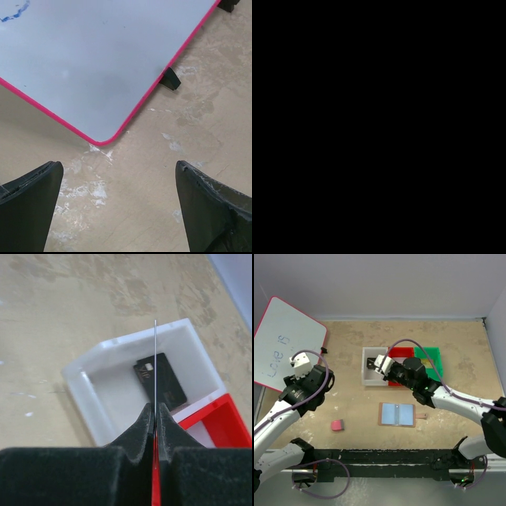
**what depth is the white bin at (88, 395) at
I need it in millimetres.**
Approximately 273 mm.

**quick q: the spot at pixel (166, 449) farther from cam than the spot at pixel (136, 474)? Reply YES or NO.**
YES.

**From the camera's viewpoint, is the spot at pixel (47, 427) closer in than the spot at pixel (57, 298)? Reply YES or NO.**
YES.

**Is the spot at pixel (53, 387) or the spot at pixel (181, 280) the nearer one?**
The spot at pixel (53, 387).

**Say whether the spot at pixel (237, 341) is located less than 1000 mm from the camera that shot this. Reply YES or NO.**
YES.

